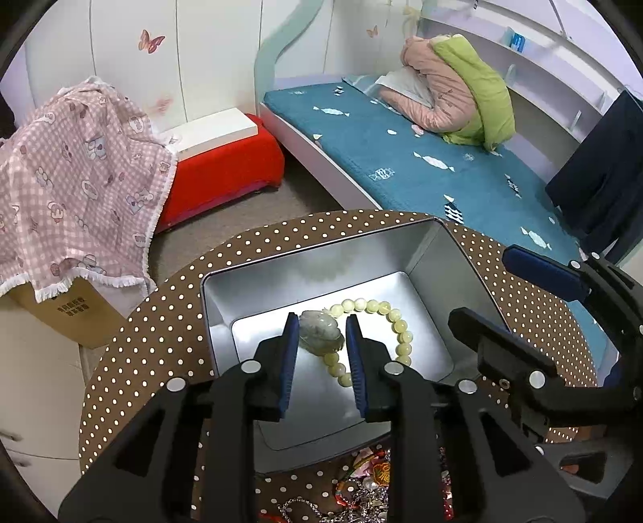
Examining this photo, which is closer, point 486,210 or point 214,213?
point 486,210

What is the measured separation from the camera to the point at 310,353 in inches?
6.01

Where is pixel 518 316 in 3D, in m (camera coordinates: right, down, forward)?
(0.194, 0.056, 0.181)

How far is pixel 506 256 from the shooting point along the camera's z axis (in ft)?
0.380

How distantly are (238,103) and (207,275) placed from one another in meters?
1.307

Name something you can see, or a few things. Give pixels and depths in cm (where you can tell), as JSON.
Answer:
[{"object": "jade carving", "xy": [320, 332], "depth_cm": 13.7}, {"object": "polka-dot table", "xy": [161, 330], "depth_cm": 15.1}, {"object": "open metal tin", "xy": [429, 258], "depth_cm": 15.7}, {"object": "bracelet", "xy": [397, 322]}]

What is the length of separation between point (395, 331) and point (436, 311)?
3.4 centimetres

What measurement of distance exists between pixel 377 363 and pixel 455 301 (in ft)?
0.291

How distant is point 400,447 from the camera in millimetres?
47

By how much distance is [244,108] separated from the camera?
1.095 metres

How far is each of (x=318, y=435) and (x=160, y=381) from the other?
0.372 feet

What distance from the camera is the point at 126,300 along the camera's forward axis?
57.1 cm

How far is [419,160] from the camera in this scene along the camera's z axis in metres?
0.816

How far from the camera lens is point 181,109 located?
35.11 inches

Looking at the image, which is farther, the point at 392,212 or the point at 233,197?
the point at 233,197

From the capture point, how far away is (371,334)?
0.538 feet

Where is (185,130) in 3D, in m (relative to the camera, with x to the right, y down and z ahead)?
(-0.641, -0.605, 0.915)

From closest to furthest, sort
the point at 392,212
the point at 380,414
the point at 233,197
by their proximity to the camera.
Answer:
1. the point at 380,414
2. the point at 392,212
3. the point at 233,197
